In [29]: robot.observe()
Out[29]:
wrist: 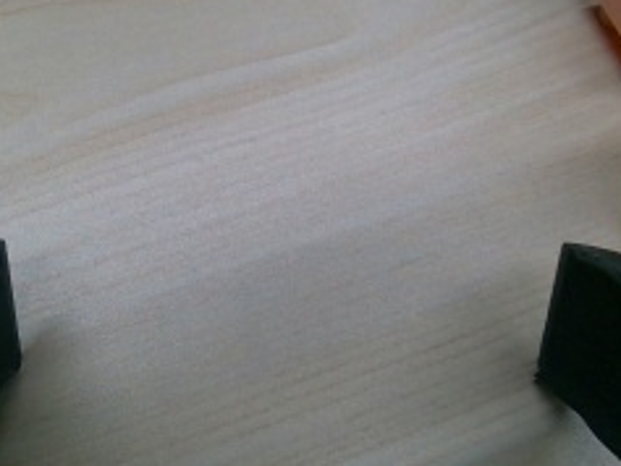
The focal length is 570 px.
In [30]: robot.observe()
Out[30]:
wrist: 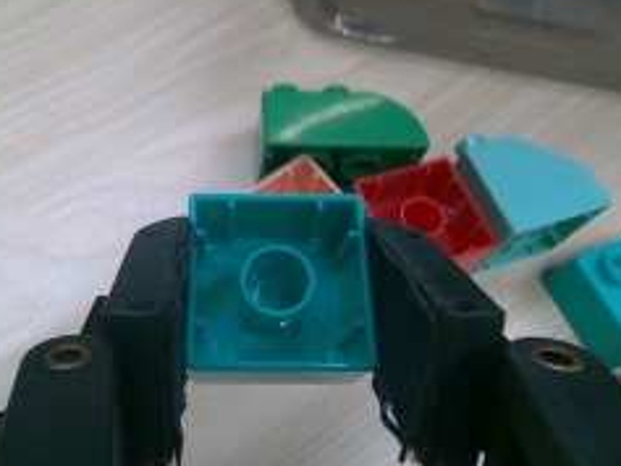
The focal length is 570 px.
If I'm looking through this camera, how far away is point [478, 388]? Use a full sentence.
The picture puts point [478, 388] at a depth of 79 millimetres.

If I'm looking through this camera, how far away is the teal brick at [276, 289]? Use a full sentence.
The teal brick at [276, 289] has a depth from the camera of 107 millimetres.

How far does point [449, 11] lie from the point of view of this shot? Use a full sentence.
Point [449, 11] sits 236 millimetres from the camera.

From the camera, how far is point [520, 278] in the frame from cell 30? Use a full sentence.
Point [520, 278] in the frame from cell 30 is at a depth of 191 millimetres.

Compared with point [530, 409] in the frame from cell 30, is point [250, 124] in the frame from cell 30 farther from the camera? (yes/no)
Yes.

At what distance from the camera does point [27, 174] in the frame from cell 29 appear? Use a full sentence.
Along the camera's viewing axis, point [27, 174] in the frame from cell 29 is 108 millimetres out.

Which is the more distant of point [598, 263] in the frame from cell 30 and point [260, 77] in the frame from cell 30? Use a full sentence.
Out of point [598, 263] in the frame from cell 30 and point [260, 77] in the frame from cell 30, the one further from the camera is point [260, 77] in the frame from cell 30.

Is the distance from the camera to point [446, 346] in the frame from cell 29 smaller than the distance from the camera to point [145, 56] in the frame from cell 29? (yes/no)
Yes.

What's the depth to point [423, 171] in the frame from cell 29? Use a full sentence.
Point [423, 171] in the frame from cell 29 has a depth from the camera of 119 millimetres.

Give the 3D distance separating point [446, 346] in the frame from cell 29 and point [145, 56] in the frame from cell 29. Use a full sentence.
Measured in 3D, the distance from point [446, 346] in the frame from cell 29 to point [145, 56] in the frame from cell 29 is 88 millimetres.

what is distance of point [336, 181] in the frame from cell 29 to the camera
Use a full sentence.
Point [336, 181] in the frame from cell 29 appears at a camera distance of 116 millimetres.

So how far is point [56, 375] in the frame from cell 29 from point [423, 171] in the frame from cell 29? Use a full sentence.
The vector from point [56, 375] in the frame from cell 29 to point [423, 171] in the frame from cell 29 has a length of 80 millimetres.

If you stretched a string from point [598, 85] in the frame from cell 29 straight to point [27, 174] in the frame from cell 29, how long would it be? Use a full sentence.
From point [598, 85] in the frame from cell 29 to point [27, 174] in the frame from cell 29 it is 124 millimetres.

